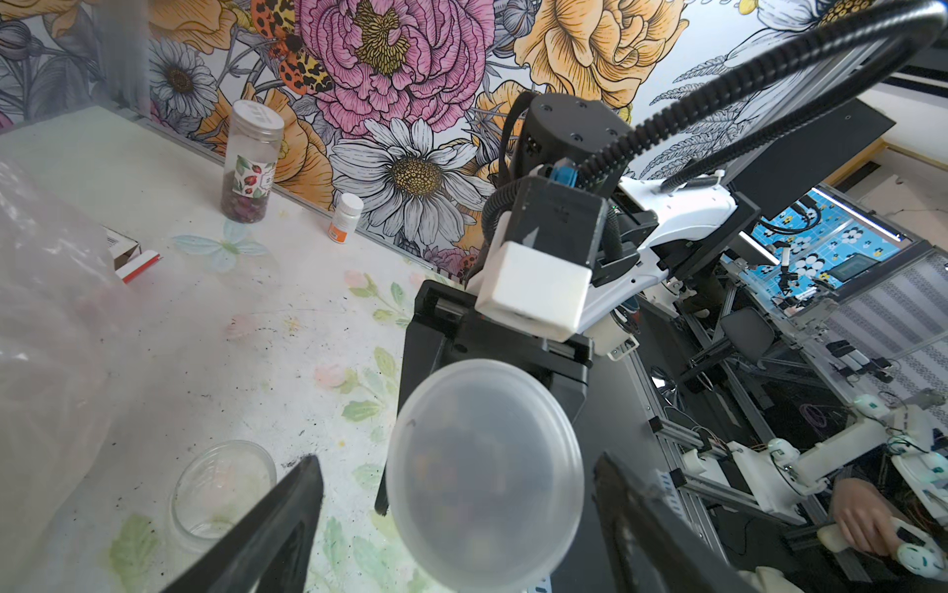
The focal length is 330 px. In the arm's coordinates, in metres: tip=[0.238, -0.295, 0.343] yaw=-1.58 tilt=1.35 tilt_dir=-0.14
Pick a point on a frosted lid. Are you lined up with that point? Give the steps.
Frosted lid: at (484, 476)
Spot straight below the gripper: (464, 475)
Offset right in the picture ≈ 0.003 m
Offset up in the picture ≈ -0.002 m
Picture right, in the arm's axes = (cos(yaw), sin(yaw)) = (cos(-1.58), sin(-1.58)) = (-0.009, -1.000)
Picture up, in the arm's axes = (-sin(yaw), cos(yaw)) = (1.000, -0.009)
Move = offset right * picture right + offset up * picture up = 0.003 * (-0.009, -1.000) + (-0.002) * (1.000, -0.009) = (-0.002, -0.003) m
Target = tip + move = (0.238, -0.295) + (-0.002, -0.003) = (0.236, -0.298) m
Distance to move = sqrt((-0.002)^2 + (-0.003)^2) = 0.004 m
Lined up (within 0.02 m)? 0.004 < 0.02, so yes
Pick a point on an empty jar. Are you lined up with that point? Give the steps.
Empty jar: at (222, 493)
Spot straight below the gripper: (464, 475)
Offset right in the picture ≈ -0.062 m
Offset up in the picture ≈ 0.033 m, after correcting for the viewing angle (in raw pixels, the point is below the landing spot)
Picture right, in the arm's axes = (cos(yaw), sin(yaw)) = (cos(-1.58), sin(-1.58)) = (-0.009, -1.000)
Picture up, in the arm's axes = (-sin(yaw), cos(yaw)) = (1.000, -0.009)
Move = offset right * picture right + offset up * picture up = -0.062 * (-0.009, -1.000) + 0.033 * (1.000, -0.009) = (0.034, 0.062) m
Target = tip + move = (0.238, -0.295) + (0.034, 0.062) = (0.272, -0.233) m
Distance to move = sqrt(0.034^2 + 0.062^2) = 0.071 m
Lined up (within 0.02 m)? 0.071 >= 0.02, so no
